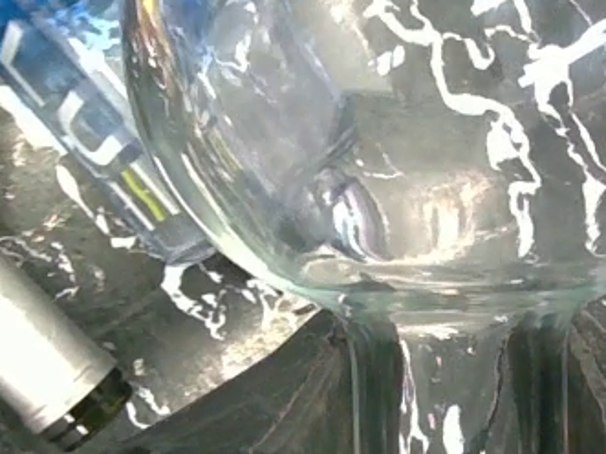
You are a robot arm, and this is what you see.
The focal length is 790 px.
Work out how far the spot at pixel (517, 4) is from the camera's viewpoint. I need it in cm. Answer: The spot at pixel (517, 4) is at a depth of 7.9 centimeters.
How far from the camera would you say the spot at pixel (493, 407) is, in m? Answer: The z-distance from the camera to the spot at pixel (493, 407) is 0.100 meters.
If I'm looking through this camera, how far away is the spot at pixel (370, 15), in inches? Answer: Seen from the camera, the spot at pixel (370, 15) lies at a depth of 3.2 inches.
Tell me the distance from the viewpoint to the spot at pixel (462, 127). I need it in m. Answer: The distance between the lens and the spot at pixel (462, 127) is 0.084 meters.
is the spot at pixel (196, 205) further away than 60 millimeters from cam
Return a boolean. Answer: True
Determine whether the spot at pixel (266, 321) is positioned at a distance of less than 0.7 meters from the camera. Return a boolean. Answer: True
